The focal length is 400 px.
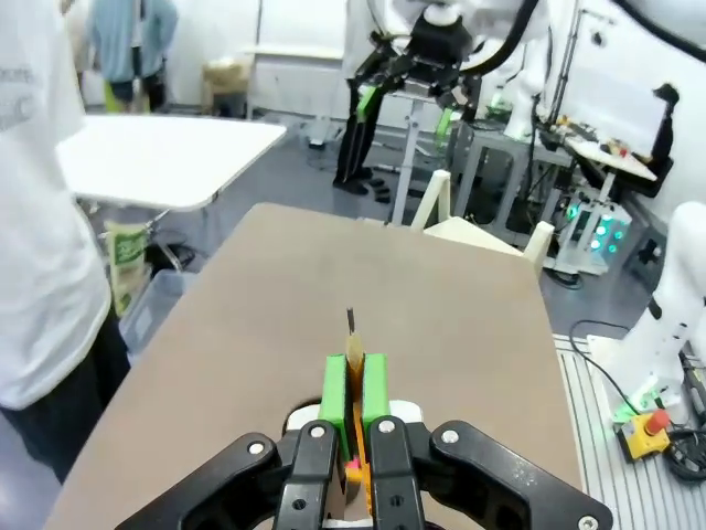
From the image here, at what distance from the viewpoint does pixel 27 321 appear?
43.3cm

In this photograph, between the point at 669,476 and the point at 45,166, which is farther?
the point at 669,476

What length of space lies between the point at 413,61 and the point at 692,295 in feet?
1.995

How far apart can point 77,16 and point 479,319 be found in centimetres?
439.5

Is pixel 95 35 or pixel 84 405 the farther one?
pixel 95 35

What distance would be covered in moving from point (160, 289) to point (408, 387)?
1.577 meters

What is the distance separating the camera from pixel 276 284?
2.087 ft

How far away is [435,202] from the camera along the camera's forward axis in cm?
124.1

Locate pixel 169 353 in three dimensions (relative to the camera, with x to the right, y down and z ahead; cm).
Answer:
(-25.3, 11.1, 49.7)

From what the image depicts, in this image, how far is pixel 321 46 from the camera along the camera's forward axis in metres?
3.489

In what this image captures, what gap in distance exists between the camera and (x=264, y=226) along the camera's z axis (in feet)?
2.514

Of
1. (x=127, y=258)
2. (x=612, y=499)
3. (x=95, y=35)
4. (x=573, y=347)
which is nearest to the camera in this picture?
(x=612, y=499)

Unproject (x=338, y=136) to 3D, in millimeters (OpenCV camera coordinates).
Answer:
(-168, -1313, 3726)

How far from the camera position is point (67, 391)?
0.543m

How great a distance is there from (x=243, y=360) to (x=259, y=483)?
435mm

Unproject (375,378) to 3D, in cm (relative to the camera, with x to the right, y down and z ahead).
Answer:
(0.7, 3.6, 13.2)

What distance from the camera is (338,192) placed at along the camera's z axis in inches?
115.36

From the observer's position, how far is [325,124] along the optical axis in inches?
141.71

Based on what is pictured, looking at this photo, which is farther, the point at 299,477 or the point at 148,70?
the point at 148,70

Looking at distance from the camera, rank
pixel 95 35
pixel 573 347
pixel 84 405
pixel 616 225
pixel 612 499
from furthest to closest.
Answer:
pixel 616 225 → pixel 95 35 → pixel 573 347 → pixel 84 405 → pixel 612 499

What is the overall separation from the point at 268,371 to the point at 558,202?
263.3 centimetres

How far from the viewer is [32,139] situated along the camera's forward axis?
1.301 ft

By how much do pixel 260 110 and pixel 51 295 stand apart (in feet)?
12.119
